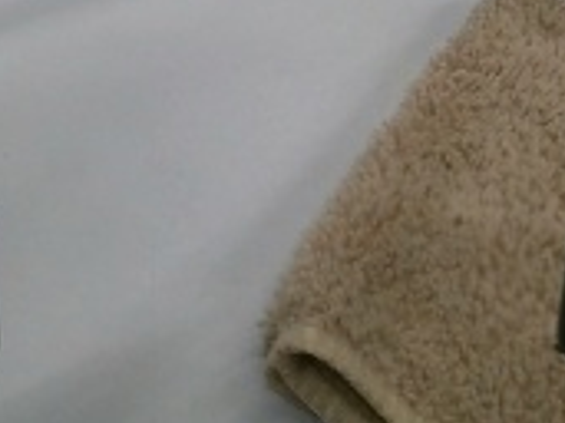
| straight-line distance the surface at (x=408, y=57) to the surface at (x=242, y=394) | 0.10 meters |
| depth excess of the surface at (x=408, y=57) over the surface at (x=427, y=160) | 0.05 meters |
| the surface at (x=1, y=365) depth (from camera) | 0.13 meters |
